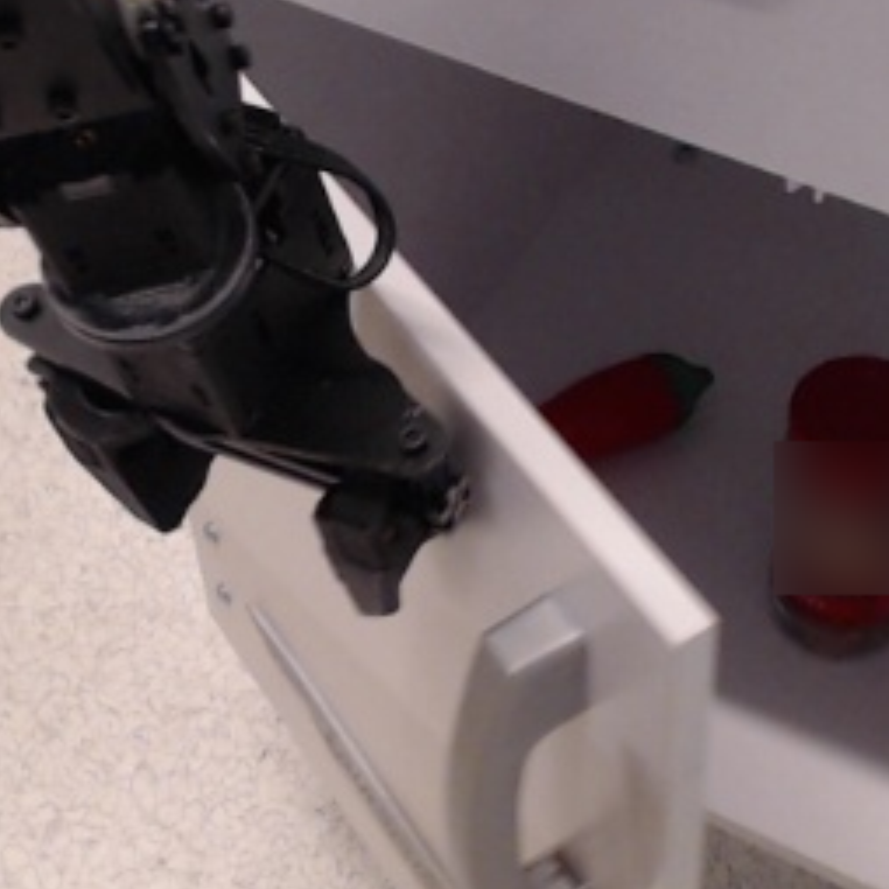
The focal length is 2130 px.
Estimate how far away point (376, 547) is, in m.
0.42
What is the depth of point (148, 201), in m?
0.36
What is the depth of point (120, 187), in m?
0.35
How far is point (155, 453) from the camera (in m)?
0.46
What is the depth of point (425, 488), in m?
0.41
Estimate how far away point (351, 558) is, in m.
0.43
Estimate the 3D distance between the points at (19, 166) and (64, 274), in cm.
2.4
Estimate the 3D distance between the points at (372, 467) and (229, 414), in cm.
2.9
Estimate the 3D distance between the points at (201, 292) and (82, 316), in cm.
2.2
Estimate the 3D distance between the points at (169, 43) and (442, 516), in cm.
12.6
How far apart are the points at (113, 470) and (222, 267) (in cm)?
9.2
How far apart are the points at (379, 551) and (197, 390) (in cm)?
5.1
